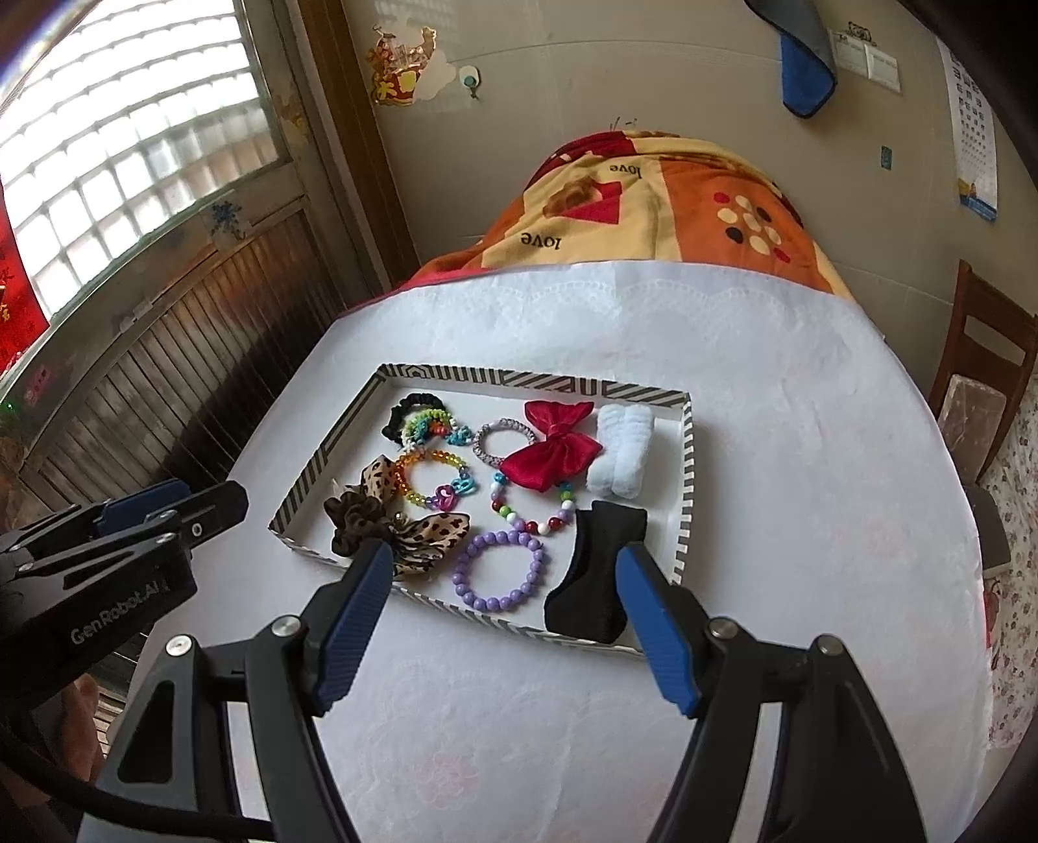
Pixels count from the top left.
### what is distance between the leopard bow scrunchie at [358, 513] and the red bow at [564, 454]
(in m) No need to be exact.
0.17 m

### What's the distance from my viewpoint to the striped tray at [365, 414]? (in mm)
413 mm

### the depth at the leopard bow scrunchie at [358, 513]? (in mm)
289 mm

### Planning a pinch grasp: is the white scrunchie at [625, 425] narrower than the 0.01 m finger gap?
nope

